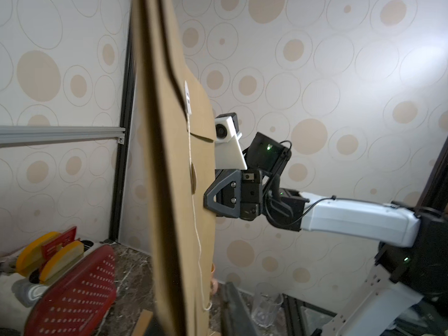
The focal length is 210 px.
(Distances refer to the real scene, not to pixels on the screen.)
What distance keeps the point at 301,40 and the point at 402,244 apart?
568mm

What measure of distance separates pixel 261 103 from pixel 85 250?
0.648m

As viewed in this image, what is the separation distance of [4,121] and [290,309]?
94.6cm

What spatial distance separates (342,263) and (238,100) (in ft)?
2.064

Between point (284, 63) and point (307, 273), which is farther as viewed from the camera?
point (307, 273)

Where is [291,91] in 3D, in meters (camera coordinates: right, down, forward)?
(0.208, -0.226, 0.703)

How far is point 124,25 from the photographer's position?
70.5 cm

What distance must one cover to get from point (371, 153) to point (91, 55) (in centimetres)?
89.0

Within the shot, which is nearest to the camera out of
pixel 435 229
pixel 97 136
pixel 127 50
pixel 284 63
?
pixel 435 229

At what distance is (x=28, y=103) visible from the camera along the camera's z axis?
445 mm

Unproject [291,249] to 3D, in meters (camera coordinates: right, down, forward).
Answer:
(0.236, 0.275, 0.774)

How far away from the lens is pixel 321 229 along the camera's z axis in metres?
0.398

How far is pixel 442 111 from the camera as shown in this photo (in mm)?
655

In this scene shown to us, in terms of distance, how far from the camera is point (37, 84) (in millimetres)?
456

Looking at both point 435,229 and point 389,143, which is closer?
point 435,229

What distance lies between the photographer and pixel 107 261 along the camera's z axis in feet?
1.616

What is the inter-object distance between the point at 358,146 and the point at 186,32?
66.0 cm

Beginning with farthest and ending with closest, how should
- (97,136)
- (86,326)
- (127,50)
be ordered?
(127,50) → (97,136) → (86,326)

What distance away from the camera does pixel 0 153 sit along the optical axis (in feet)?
1.333

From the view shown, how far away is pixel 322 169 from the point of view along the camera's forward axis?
0.721 metres

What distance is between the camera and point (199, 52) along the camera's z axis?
0.730m

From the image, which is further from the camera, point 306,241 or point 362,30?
point 306,241

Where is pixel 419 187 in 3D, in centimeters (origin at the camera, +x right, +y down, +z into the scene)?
(56.8, 5.6, 68.9)
